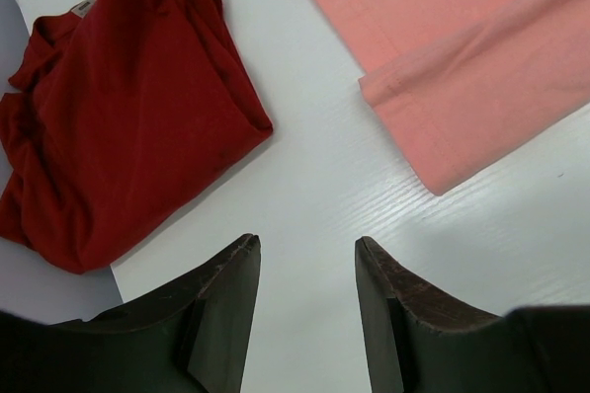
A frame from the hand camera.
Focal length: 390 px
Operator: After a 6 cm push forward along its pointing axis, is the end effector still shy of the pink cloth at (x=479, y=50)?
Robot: yep
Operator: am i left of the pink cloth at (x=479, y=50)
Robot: yep
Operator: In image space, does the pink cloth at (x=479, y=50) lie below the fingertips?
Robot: nope
